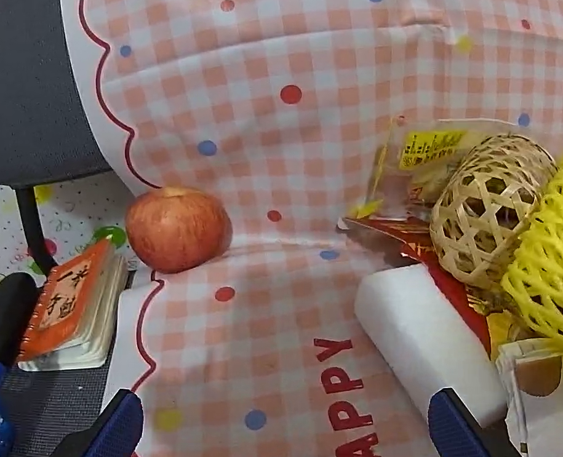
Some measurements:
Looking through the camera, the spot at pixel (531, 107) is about 288 mm away.
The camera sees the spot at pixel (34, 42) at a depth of 229 mm.
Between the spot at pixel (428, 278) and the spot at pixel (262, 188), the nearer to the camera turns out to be the spot at pixel (428, 278).
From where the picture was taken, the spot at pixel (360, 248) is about 309 mm away.
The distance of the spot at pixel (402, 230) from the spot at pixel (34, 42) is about 327 mm.
